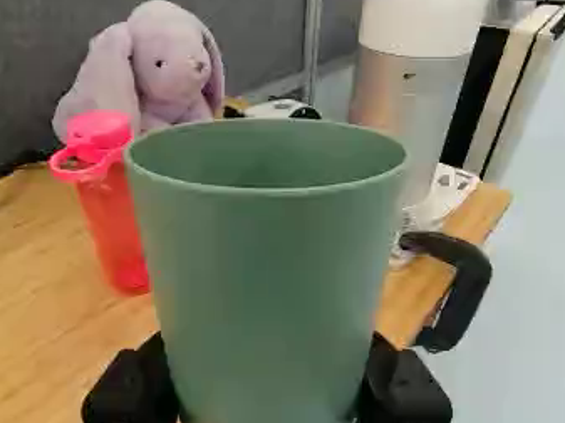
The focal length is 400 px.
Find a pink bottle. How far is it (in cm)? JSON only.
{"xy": [89, 163], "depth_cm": 31.2}
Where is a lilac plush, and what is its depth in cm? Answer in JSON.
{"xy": [151, 67], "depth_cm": 49.2}
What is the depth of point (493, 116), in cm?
96.2
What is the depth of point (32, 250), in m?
0.45
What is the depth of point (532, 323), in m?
1.24
